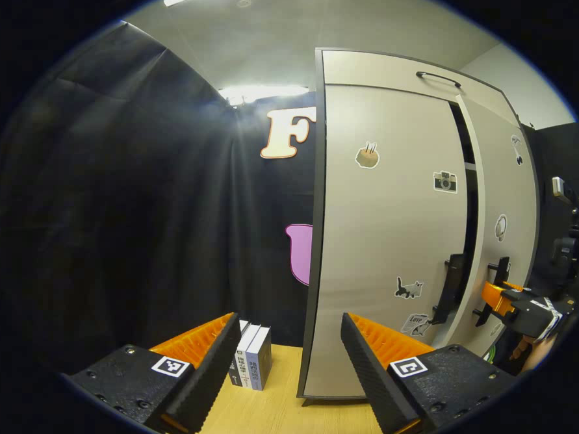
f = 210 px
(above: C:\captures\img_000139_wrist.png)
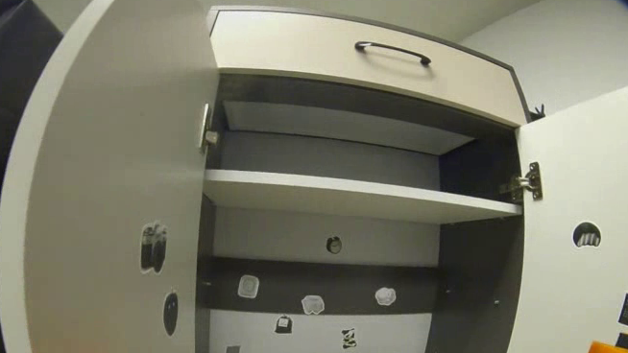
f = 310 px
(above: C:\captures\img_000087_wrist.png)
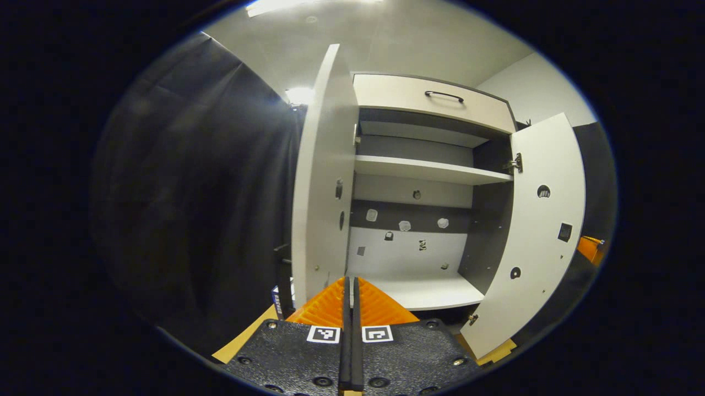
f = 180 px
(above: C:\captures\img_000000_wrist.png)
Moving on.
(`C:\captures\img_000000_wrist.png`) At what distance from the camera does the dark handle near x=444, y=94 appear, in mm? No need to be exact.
354 millimetres.

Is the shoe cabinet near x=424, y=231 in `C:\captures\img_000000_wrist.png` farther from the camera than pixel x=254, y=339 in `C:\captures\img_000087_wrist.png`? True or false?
True.

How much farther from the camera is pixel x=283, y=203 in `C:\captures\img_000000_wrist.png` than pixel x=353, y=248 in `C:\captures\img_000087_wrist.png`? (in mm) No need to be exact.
368 millimetres.

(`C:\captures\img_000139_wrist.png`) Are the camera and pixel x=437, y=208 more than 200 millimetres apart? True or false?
True.

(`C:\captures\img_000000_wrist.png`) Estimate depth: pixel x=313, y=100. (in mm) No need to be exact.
132 millimetres.

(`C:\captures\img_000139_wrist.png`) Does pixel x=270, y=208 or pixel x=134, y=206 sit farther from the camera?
Pixel x=270, y=208.

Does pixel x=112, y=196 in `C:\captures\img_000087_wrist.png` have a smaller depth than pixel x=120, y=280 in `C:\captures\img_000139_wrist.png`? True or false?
True.

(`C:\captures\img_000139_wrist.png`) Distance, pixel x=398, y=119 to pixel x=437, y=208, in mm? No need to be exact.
184 millimetres.

